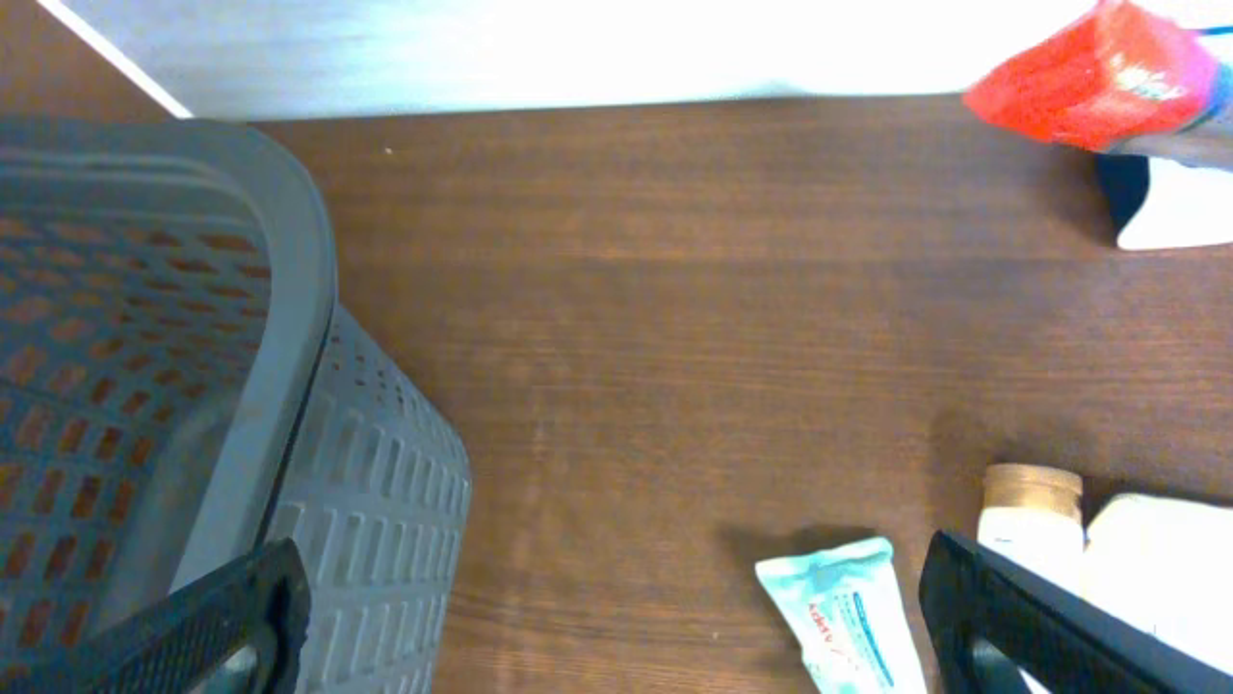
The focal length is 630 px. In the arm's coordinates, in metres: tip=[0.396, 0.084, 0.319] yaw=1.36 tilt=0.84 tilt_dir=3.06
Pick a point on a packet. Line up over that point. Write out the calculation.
Packet: pixel (833, 587)
Spot straight below the gripper: (688, 590)
Error right in the picture: about 0.085 m
Error up in the picture: about 0.002 m
Picture right, in the arm's axes = (cos(yaw), sin(yaw)) = (cos(1.36), sin(1.36)) = (0.209, 0.978)
Picture up, in the arm's axes = (-sin(yaw), cos(yaw)) = (-0.978, 0.209)
Move = error right * picture right + error up * picture up = 0.085 * (0.209, 0.978) + 0.002 * (-0.978, 0.209) = (0.016, 0.084) m
Target = tip + move = (0.396, 0.084) + (0.016, 0.084) = (0.412, 0.168) m
Distance to move = sqrt(0.016^2 + 0.084^2) = 0.086 m
Lined up already (within 0.02 m)? 0.086 >= 0.02, so no
